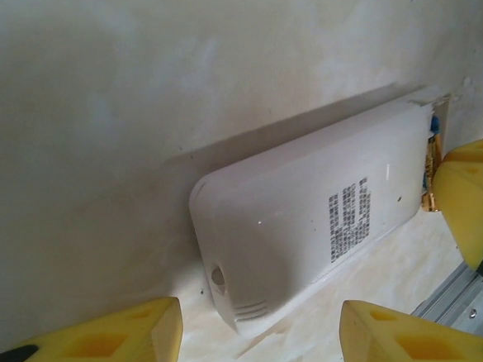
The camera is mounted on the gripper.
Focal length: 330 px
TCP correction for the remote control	Right 0.013 m, up 0.021 m.
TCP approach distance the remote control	0.014 m.
